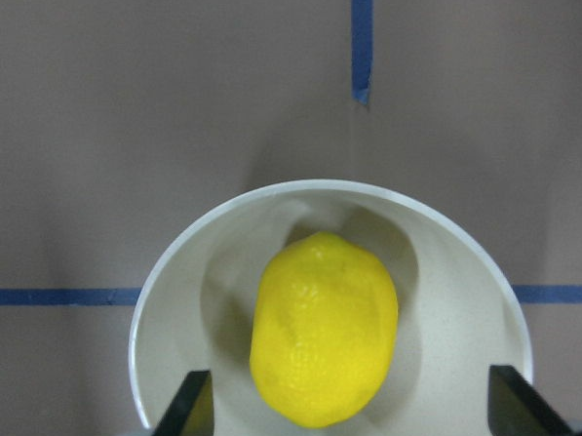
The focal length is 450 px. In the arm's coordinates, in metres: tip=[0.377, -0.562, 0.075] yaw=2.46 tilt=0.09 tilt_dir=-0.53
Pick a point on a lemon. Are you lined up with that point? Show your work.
Lemon: pixel (326, 314)
Where the gripper would land: (348, 349)
Offset right in the picture: about -0.008 m
Offset up in the picture: about 0.015 m
Picture right, in the arm's axes = (cos(yaw), sin(yaw)) = (cos(2.46), sin(2.46)) = (-0.777, 0.630)
Picture up, in the arm's axes = (-sin(yaw), cos(yaw)) = (-0.630, -0.777)
Move = offset right * picture right + offset up * picture up = -0.008 * (-0.777, 0.630) + 0.015 * (-0.630, -0.777) = (-0.003, -0.017) m
Target = tip + move = (0.377, -0.562) + (-0.003, -0.017) = (0.374, -0.579) m
Length of the move = sqrt((-0.003)^2 + (-0.017)^2) = 0.017 m
Lined up (within 0.02 m)? 0.017 < 0.02, so yes
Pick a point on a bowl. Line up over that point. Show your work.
Bowl: pixel (462, 324)
Where the gripper would land: (348, 349)
Offset right in the picture: about 0.051 m
Offset up in the picture: about 0.002 m
Picture right, in the arm's axes = (cos(yaw), sin(yaw)) = (cos(2.46), sin(2.46)) = (-0.777, 0.630)
Picture up, in the arm's axes = (-sin(yaw), cos(yaw)) = (-0.630, -0.777)
Move = offset right * picture right + offset up * picture up = 0.051 * (-0.777, 0.630) + 0.002 * (-0.630, -0.777) = (-0.041, 0.031) m
Target = tip + move = (0.377, -0.562) + (-0.041, 0.031) = (0.336, -0.531) m
Length of the move = sqrt((-0.041)^2 + 0.031^2) = 0.051 m
Lined up before the move (within 0.02 m)? 0.051 >= 0.02, so no
